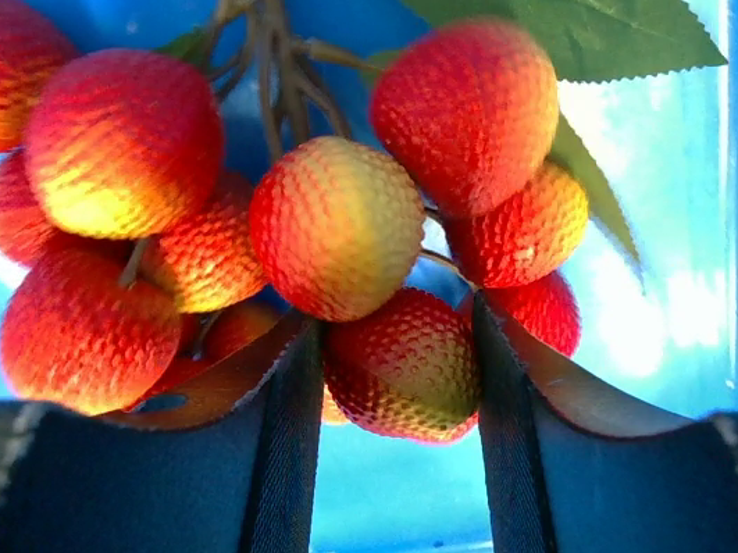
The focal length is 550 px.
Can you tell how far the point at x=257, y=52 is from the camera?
0.150 meters

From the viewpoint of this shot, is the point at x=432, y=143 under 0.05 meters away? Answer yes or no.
no

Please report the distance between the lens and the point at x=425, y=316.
0.131 meters

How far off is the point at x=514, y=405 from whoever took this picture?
0.092 meters

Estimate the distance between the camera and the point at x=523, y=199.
0.133 meters

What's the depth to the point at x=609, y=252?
0.178 meters

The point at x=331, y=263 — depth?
0.115 meters

